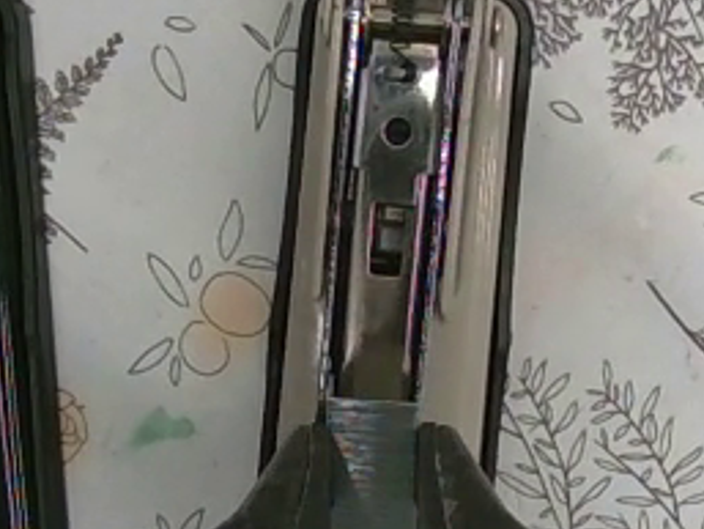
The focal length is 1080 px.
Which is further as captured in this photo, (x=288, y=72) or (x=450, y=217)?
(x=288, y=72)

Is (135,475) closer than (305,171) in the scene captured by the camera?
No

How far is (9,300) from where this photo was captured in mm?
183

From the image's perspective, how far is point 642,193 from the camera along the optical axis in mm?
178

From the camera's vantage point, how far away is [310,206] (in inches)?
6.62

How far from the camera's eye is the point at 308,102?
0.170m

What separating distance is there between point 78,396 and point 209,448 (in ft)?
0.084

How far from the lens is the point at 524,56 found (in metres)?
0.175

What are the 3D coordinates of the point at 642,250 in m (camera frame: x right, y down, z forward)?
(0.049, -0.002, 0.179)

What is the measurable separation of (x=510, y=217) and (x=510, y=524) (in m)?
0.084

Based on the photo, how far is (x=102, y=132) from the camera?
187 millimetres

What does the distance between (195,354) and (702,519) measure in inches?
3.68

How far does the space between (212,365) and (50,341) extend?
1.14 inches

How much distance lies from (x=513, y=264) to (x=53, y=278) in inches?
3.18

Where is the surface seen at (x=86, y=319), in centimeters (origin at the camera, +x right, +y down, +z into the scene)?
(-4.7, 1.0, 19.2)

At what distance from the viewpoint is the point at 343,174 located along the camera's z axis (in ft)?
0.517

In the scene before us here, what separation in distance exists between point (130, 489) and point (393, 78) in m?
0.093

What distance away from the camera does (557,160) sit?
0.586 ft

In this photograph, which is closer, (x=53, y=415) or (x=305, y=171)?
(x=305, y=171)

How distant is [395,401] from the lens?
0.507 feet

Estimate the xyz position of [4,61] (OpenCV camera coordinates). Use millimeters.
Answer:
(-57, -33, 179)
